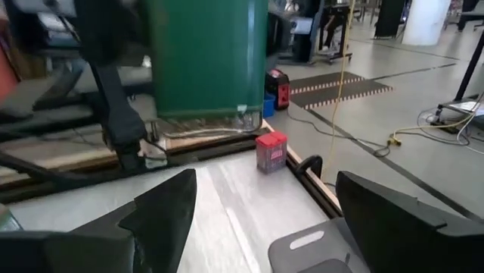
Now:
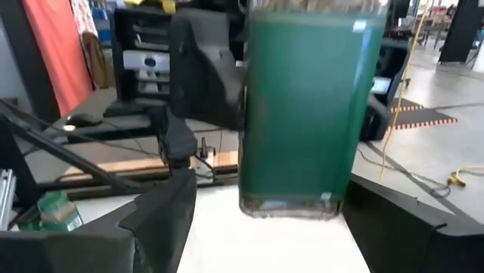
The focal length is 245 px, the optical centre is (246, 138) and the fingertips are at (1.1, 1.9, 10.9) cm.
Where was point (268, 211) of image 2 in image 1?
[189, 131]
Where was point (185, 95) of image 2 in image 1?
[96, 39]
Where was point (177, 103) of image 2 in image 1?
[89, 50]
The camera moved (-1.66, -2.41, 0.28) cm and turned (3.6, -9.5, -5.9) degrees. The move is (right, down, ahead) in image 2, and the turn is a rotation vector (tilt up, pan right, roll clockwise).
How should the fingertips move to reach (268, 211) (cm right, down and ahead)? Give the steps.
Same point in image 1: (189, 131)
Lens distortion: small
Corrected for the turn = (189, 131) rotated by (-3.6, 9.5, 5.9) degrees = (231, 143)
Shift in y = 143 − 211 = -68 px
Pixels from centre = 143 − 138 = 5 px
Depth = (focal length × move down − pixels from centre × move ahead) / shift = (245 × (-2.41) − 5 × 0.28) / (-68) = (-590.45 − 1.4) / (-68) = -591.85 / (-68) = 8.7 cm
Right of the camera = (x − centre x) × depth / focal length = (268 − 246) × 8.7 / 245 = 0.8 cm
Down from the camera = (y − centre y) × depth / focal length = (211 − 138) × 8.7 / 245 = 2.6 cm
From the fingertips = (right, down, depth) − fingertips = (0.8, 2.6, 8.7) − (1.1, 1.9, 10.9) = (-0.3, 0.7, -2.2) cm
Is that point where the fingertips would close? yes
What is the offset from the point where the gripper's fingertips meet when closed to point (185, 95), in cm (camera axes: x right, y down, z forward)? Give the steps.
Same point in image 1: (96, 39)
Lens distortion: small
Corrected for the turn = (96, 39) rotated by (-3.6, 9.5, 5.9) degrees = (159, 52)
Shift in y = 52 − 95 = -43 px
Pixels from centre = 52 − 138 = -86 px
Depth = (focal length × move down − pixels from centre × move ahead) / shift = (245 × (-2.41) − (-86) × 0.28) / (-43) = (-590.45 − (-24.08)) / (-43) = -566.37 / (-43) = 13.2 cm
Right of the camera = (x − centre x) × depth / focal length = (185 − 246) × 13.2 / 245 = -3.3 cm
Down from the camera = (y − centre y) × depth / focal length = (95 − 138) × 13.2 / 245 = -2.3 cm
From the fingertips = (right, down, depth) − fingertips = (-3.3, -2.3, 13.2) − (1.1, 1.9, 10.9) = (-4.4, -4.2, 2.3) cm
Is that point where the fingertips would close? no
